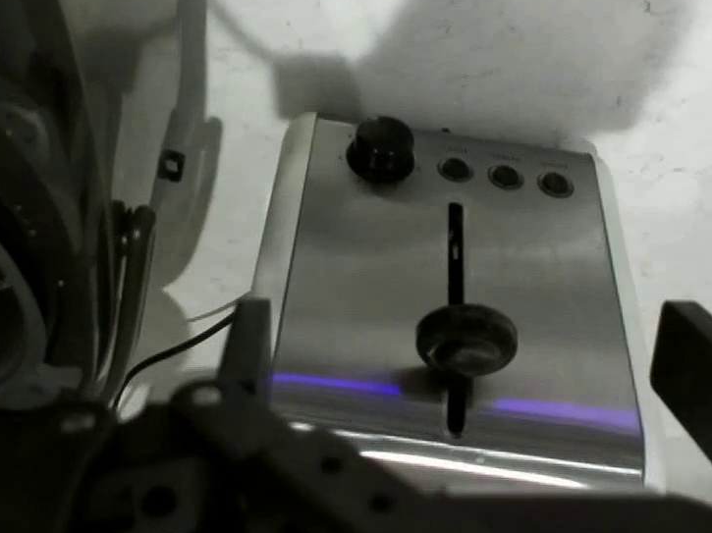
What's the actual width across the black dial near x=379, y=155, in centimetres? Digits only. 2.8
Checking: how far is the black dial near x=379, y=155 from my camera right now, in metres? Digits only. 0.300
